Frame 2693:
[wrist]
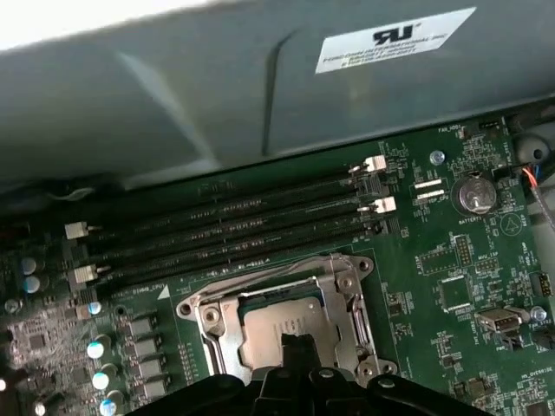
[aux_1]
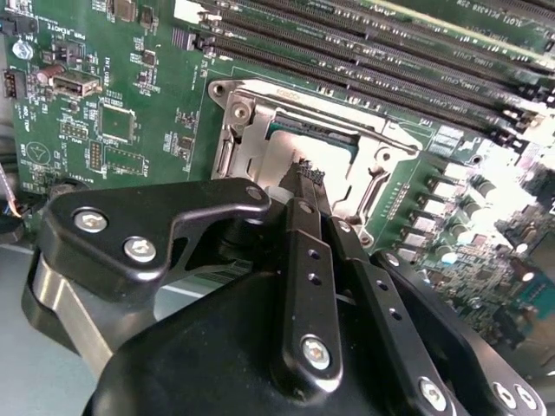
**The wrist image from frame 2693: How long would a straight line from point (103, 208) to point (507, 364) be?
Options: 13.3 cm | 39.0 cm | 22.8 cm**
22.8 cm

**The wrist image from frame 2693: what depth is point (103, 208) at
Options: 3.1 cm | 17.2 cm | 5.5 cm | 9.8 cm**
17.2 cm

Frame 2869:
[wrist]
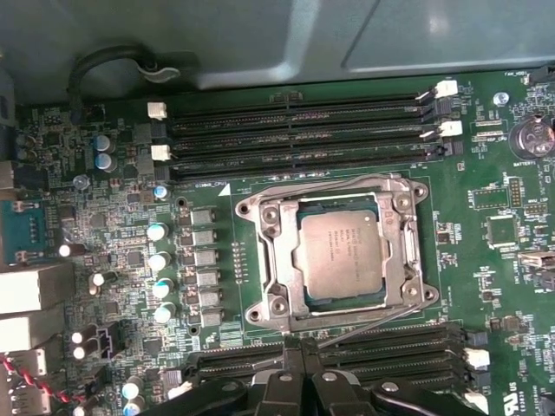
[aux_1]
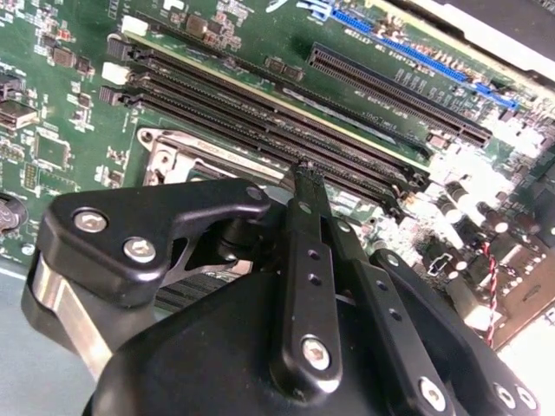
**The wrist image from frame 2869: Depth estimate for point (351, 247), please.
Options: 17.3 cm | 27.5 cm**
17.3 cm

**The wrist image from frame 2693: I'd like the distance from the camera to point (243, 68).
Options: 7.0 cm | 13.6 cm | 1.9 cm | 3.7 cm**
7.0 cm

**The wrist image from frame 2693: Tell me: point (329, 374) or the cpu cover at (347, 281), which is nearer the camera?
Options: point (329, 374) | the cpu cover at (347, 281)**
point (329, 374)

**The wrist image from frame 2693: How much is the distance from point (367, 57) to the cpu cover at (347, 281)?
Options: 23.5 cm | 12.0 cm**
12.0 cm

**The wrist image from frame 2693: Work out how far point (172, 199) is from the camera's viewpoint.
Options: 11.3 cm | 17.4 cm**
17.4 cm

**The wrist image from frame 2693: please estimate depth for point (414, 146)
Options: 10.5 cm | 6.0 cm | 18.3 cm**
18.3 cm

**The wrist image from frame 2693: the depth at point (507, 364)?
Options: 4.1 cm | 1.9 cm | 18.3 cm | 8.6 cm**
18.3 cm

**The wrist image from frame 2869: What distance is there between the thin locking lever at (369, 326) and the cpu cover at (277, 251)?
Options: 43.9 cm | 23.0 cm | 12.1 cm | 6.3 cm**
6.3 cm

